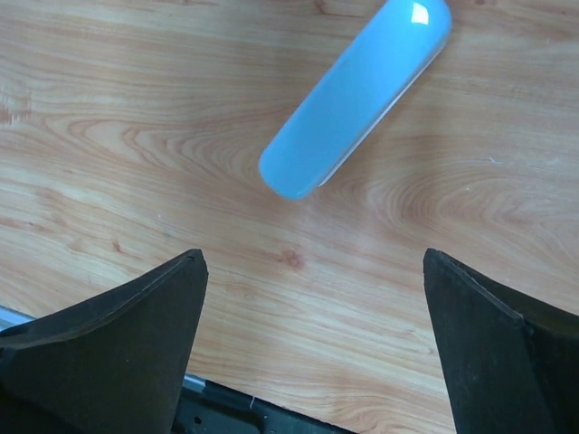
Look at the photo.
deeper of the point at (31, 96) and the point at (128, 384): point at (31, 96)
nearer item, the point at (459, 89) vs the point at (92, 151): point at (459, 89)
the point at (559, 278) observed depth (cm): 19
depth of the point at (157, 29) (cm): 23
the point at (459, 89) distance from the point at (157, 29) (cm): 17
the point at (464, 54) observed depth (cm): 18
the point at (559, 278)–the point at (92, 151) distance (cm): 29
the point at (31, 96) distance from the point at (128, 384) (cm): 25
